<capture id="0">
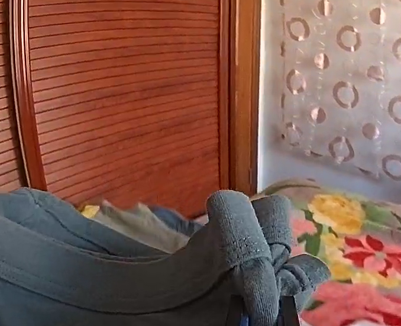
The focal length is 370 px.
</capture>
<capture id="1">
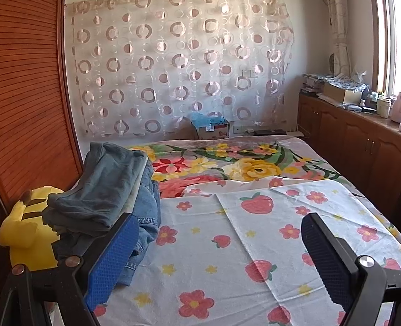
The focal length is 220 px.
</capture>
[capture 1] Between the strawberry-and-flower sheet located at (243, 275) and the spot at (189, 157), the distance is 1082mm.
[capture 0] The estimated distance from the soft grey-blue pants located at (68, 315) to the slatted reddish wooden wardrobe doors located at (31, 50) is 764mm.
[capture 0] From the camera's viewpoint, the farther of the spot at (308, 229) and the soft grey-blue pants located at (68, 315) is the spot at (308, 229).
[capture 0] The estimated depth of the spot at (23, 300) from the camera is 167mm.
